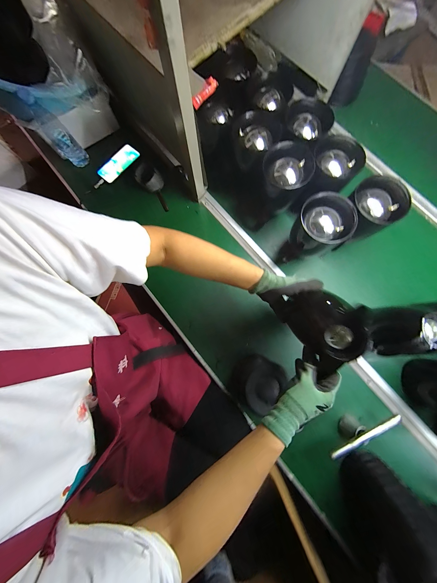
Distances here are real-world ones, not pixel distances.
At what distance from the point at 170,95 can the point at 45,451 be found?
97.9 cm

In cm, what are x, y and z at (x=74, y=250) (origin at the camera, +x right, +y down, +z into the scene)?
(-15.2, -4.3, 20.9)

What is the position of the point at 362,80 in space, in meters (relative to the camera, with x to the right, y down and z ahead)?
(0.519, -0.756, 0.709)

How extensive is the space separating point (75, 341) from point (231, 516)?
0.304 metres

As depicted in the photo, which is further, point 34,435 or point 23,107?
point 23,107

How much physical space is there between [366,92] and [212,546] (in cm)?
126.1

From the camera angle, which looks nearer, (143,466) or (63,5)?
(143,466)

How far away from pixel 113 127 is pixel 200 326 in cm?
81.0

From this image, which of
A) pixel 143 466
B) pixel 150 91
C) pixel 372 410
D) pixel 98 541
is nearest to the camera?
pixel 98 541

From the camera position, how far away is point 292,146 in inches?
20.20

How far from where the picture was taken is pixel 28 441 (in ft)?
0.571

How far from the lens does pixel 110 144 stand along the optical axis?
75.8 cm

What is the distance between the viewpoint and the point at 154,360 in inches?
19.67

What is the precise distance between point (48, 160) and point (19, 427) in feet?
3.029

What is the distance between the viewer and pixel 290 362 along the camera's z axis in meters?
0.524

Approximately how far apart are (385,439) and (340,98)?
3.901 feet

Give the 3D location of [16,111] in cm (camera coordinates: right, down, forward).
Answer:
(-59.7, -53.3, 58.3)

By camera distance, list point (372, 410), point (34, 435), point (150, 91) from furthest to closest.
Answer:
point (150, 91), point (372, 410), point (34, 435)

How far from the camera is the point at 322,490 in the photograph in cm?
50.0

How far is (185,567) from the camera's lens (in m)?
0.245

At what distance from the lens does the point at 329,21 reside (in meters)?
0.567

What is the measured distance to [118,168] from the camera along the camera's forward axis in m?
0.723

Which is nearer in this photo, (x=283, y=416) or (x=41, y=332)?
(x=41, y=332)
